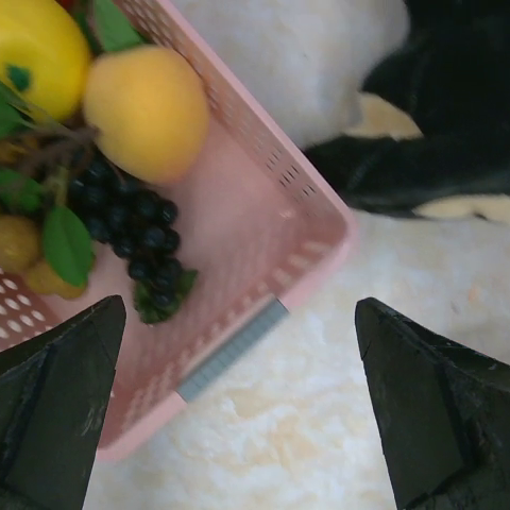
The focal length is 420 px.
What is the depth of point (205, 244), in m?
0.318
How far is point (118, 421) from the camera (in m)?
0.254
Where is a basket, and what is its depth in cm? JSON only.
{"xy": [265, 227], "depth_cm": 31.8}
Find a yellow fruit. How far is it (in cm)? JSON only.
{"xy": [146, 105], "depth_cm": 23.5}
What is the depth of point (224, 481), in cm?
32.6
